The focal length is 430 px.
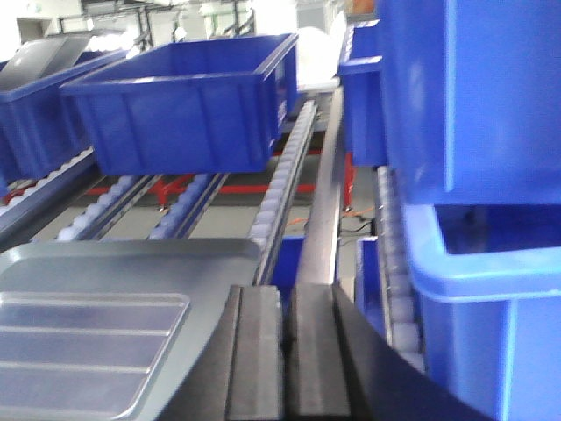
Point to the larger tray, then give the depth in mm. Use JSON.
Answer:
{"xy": [131, 263], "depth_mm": 522}

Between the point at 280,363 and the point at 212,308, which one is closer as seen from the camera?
the point at 280,363

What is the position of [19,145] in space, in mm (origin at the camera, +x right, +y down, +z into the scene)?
(-449, -90, 753)

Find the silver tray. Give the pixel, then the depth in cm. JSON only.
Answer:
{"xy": [78, 352], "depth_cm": 39.5}

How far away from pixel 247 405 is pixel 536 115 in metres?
0.22

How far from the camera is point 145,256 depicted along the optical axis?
535 millimetres

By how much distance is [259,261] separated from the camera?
49.8 cm

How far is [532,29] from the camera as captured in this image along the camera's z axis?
208mm

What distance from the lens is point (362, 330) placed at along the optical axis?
0.281ft

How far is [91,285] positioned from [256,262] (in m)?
0.19

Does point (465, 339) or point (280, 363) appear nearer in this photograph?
point (280, 363)

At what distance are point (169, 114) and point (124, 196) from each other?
0.528 feet

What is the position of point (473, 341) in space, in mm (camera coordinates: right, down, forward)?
(99, 73, 219)

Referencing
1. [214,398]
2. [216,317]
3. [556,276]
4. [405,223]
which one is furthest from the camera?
[216,317]

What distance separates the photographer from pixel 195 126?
0.71 meters

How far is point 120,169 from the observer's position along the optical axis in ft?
2.52

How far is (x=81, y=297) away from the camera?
0.47 metres

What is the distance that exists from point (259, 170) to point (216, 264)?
0.27 m

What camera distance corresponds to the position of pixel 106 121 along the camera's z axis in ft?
2.41
